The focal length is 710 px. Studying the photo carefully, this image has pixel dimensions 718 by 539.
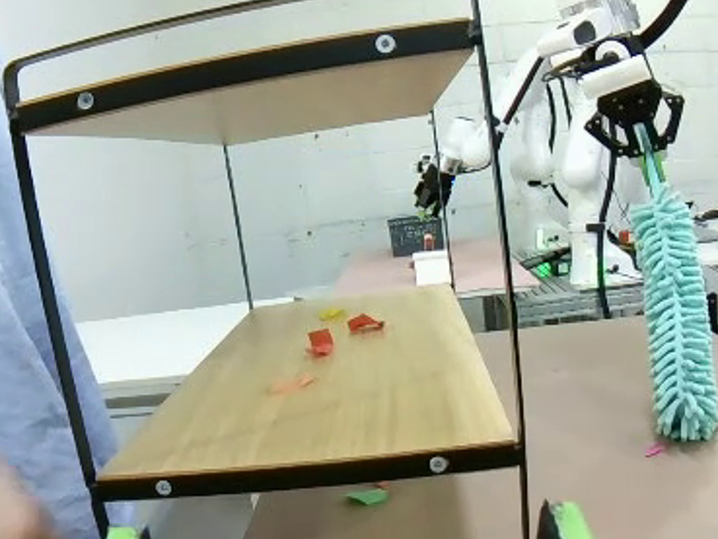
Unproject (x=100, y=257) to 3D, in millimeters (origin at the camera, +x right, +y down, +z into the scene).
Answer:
(-923, -50, 2408)

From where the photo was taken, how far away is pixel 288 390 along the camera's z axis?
425 mm

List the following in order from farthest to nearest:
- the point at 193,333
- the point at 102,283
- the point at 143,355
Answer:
the point at 102,283 → the point at 193,333 → the point at 143,355

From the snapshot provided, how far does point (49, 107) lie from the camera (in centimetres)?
30.1

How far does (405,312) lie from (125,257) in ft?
7.381

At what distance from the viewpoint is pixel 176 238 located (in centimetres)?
327.4

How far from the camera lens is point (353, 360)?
1.542ft

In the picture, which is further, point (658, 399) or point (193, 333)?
point (193, 333)

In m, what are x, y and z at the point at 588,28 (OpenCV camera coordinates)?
(0.260, -0.271, 0.734)

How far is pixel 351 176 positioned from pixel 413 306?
9.678 ft

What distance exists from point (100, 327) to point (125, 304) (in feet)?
3.327

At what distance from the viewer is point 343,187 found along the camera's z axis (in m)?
3.522

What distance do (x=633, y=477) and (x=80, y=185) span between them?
2.166m

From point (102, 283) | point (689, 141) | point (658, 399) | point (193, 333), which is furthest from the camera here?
point (689, 141)

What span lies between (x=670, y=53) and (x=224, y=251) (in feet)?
8.464

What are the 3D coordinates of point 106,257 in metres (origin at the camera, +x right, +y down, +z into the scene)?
(-0.917, -0.050, 2.454)

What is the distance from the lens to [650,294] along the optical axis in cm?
70.7

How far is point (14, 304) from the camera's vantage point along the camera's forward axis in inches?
20.31

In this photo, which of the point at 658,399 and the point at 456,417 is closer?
the point at 456,417

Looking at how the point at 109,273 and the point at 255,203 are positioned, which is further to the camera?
the point at 255,203

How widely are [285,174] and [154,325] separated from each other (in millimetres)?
2097

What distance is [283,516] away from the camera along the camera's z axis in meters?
0.586

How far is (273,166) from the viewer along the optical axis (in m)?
3.514
